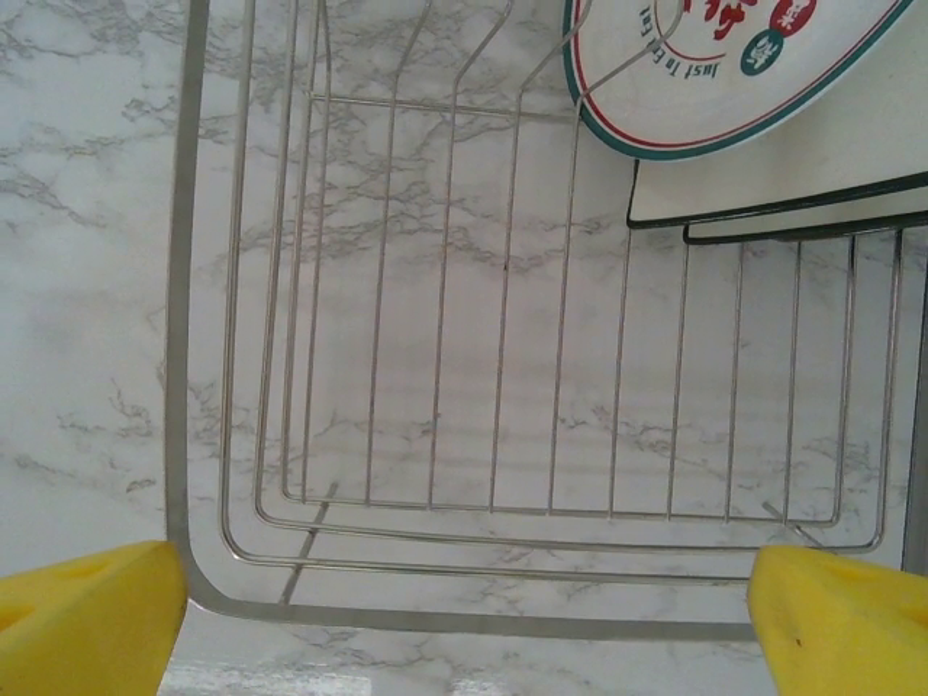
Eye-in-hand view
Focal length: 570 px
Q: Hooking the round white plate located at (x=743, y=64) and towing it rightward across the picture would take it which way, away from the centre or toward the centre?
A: Away from the centre
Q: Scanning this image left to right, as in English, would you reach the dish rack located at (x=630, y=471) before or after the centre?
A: After
